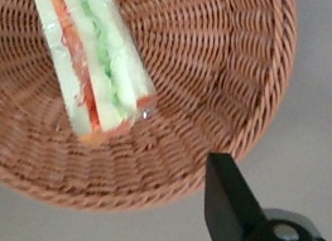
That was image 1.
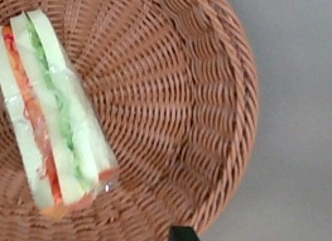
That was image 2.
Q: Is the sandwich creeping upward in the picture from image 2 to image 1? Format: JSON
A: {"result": "yes"}
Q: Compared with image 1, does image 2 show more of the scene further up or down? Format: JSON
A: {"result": "up"}
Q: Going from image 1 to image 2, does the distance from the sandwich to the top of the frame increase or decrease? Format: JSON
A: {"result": "increase"}
